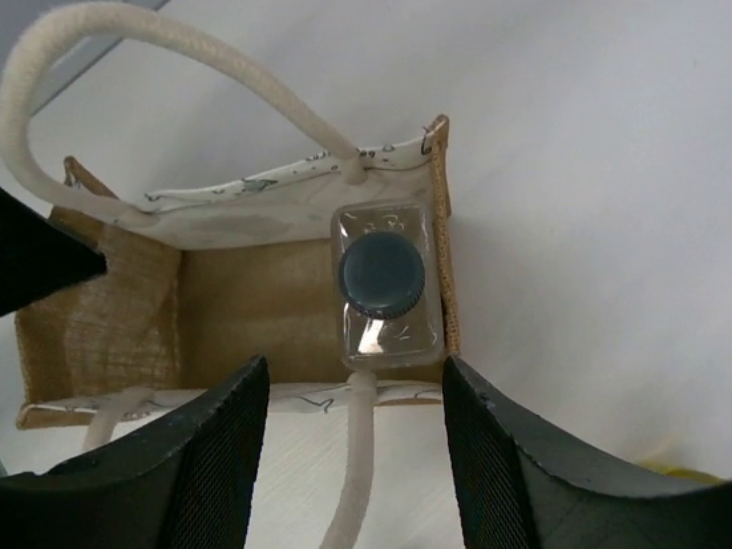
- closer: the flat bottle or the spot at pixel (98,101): The flat bottle.
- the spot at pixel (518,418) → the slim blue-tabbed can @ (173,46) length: No slim blue-tabbed can visible.
